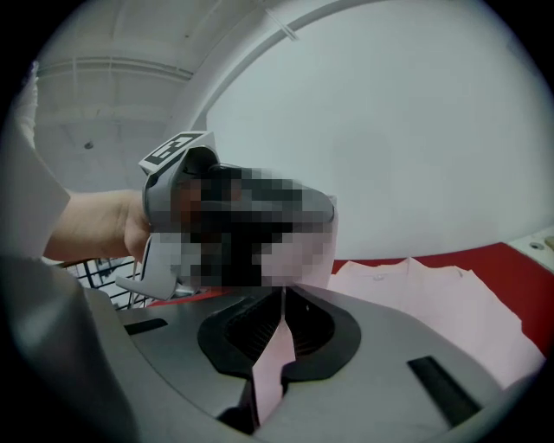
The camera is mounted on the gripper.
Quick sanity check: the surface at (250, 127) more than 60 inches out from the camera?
No
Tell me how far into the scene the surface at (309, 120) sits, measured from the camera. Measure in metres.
Roughly 0.466 metres from the viewpoint.
